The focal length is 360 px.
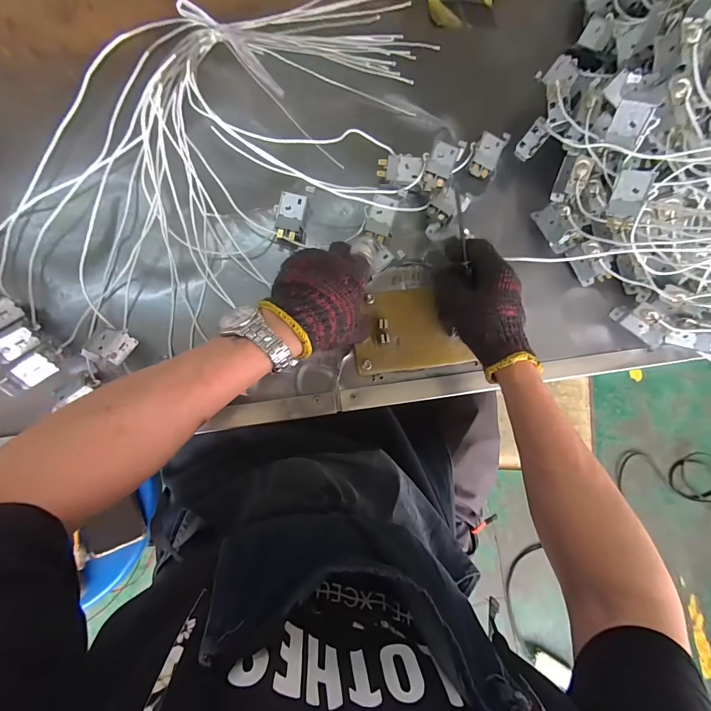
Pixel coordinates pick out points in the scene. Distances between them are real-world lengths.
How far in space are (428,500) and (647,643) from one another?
24.8 centimetres

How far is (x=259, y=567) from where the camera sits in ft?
0.827

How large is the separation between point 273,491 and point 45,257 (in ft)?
1.224

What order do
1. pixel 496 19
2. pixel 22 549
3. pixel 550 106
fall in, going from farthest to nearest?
pixel 496 19 → pixel 550 106 → pixel 22 549

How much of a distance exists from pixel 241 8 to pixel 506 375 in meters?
0.591

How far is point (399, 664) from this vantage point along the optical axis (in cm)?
22.1

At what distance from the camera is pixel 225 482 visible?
425 millimetres

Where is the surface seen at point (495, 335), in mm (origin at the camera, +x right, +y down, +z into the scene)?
(137, -19, 348)

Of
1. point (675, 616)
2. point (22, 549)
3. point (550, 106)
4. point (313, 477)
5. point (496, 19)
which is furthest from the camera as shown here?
point (496, 19)

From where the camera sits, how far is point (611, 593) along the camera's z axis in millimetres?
272

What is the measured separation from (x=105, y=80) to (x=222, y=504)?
0.508 meters

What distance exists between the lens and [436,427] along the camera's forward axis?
553 mm

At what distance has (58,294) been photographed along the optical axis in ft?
1.361

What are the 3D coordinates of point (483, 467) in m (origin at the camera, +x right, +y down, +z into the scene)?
(0.190, 0.166, 0.529)

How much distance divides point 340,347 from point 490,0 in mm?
551

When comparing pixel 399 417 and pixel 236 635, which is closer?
pixel 236 635

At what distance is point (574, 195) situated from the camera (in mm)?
458

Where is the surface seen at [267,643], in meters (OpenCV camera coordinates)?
(-0.049, 0.161, 0.199)

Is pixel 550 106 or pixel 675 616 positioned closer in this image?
pixel 675 616

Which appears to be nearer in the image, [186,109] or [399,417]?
[186,109]

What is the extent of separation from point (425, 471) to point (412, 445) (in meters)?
0.045

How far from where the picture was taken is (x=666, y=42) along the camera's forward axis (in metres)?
0.374

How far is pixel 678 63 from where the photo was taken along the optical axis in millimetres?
358
